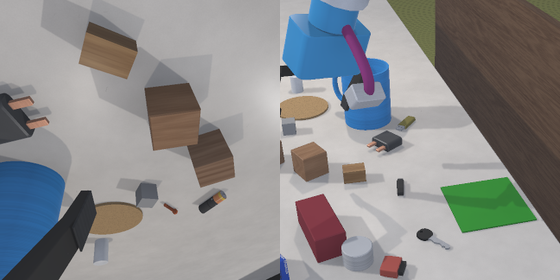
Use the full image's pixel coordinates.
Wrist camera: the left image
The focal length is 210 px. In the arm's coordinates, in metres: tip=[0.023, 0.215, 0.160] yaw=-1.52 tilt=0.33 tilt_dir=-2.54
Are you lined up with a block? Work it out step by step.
Block: at (172, 116)
Going straight down, the gripper lands at: (164, 83)
Offset right in the picture ≈ 0.000 m
Offset up in the picture ≈ -0.004 m
Picture right, in the arm's axes = (cos(yaw), sin(yaw)) = (cos(-1.52), sin(-1.52)) = (0.051, -0.999)
Picture up, in the arm's axes = (-sin(yaw), cos(yaw)) = (0.999, 0.051)
Move = offset right * picture right + offset up * picture up = 0.000 * (0.051, -0.999) + (-0.004) * (0.999, 0.051) = (-0.004, 0.000) m
Target = tip + move = (0.023, 0.215) + (-0.004, 0.000) = (0.019, 0.215) m
Distance to move = sqrt((-0.004)^2 + 0.000^2) = 0.004 m
Lined up (within 0.02 m)? 0.004 < 0.02, so yes
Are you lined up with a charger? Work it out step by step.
Charger: at (1, 118)
Going straight down, the gripper lands at: (164, 83)
Offset right in the picture ≈ -0.128 m
Offset up in the picture ≈ -0.005 m
Picture right, in the arm's axes = (cos(yaw), sin(yaw)) = (cos(-1.52), sin(-1.52)) = (0.051, -0.999)
Picture up, in the arm's axes = (-sin(yaw), cos(yaw)) = (0.999, 0.051)
Move = offset right * picture right + offset up * picture up = -0.128 * (0.051, -0.999) + (-0.005) * (0.999, 0.051) = (-0.012, 0.128) m
Target = tip + move = (0.023, 0.215) + (-0.012, 0.128) = (0.011, 0.343) m
Distance to move = sqrt((-0.012)^2 + 0.128^2) = 0.129 m
Lined up (within 0.02 m)? 0.129 >= 0.02, so no
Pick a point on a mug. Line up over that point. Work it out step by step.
Mug: at (8, 216)
Going straight down, the gripper lands at: (164, 83)
Offset right in the picture ≈ -0.145 m
Offset up in the picture ≈ -0.076 m
Picture right, in the arm's axes = (cos(yaw), sin(yaw)) = (cos(-1.52), sin(-1.52)) = (0.051, -0.999)
Picture up, in the arm's axes = (-sin(yaw), cos(yaw)) = (0.999, 0.051)
Move = offset right * picture right + offset up * picture up = -0.145 * (0.051, -0.999) + (-0.076) * (0.999, 0.051) = (-0.083, 0.141) m
Target = tip + move = (0.023, 0.215) + (-0.083, 0.141) = (-0.060, 0.356) m
Distance to move = sqrt((-0.083)^2 + 0.141^2) = 0.164 m
Lined up already (within 0.02 m)? 0.164 >= 0.02, so no
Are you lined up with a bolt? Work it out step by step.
Bolt: at (172, 209)
Going straight down, the gripper lands at: (164, 83)
Offset right in the picture ≈ 0.003 m
Offset up in the picture ≈ -0.228 m
Picture right, in the arm's axes = (cos(yaw), sin(yaw)) = (cos(-1.52), sin(-1.52)) = (0.051, -0.999)
Picture up, in the arm's axes = (-sin(yaw), cos(yaw)) = (0.999, 0.051)
Move = offset right * picture right + offset up * picture up = 0.003 * (0.051, -0.999) + (-0.228) * (0.999, 0.051) = (-0.228, -0.015) m
Target = tip + move = (0.023, 0.215) + (-0.228, -0.015) = (-0.205, 0.200) m
Distance to move = sqrt((-0.228)^2 + (-0.015)^2) = 0.228 m
Lined up (within 0.02 m)? 0.228 >= 0.02, so no
